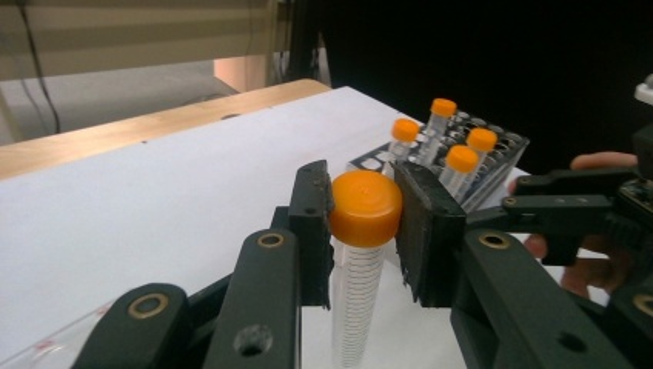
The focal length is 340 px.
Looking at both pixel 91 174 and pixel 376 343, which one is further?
pixel 91 174

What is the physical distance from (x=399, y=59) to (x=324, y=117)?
85.0 cm

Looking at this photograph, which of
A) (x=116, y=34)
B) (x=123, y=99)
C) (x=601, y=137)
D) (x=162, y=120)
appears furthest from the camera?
(x=123, y=99)

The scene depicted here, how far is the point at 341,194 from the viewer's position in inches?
3.51

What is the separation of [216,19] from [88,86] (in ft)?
3.13

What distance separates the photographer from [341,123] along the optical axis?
0.53m

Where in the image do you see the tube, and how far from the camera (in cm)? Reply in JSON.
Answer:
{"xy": [358, 283], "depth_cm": 10.2}

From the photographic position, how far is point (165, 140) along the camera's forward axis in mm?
418

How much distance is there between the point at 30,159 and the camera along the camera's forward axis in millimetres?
379

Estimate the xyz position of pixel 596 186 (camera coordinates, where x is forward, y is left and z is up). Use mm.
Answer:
(185, -151, -1)

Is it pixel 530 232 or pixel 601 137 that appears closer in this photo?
pixel 530 232

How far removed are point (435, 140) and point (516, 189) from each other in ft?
0.48

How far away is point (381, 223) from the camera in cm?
8.6

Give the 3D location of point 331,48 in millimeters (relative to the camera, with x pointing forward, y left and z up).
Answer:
(1535, -26, 627)

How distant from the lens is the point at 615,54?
2.577ft

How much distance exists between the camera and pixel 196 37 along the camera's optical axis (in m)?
1.52

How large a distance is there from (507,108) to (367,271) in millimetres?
1094

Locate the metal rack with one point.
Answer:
[499, 151]

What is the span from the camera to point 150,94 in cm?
195.1
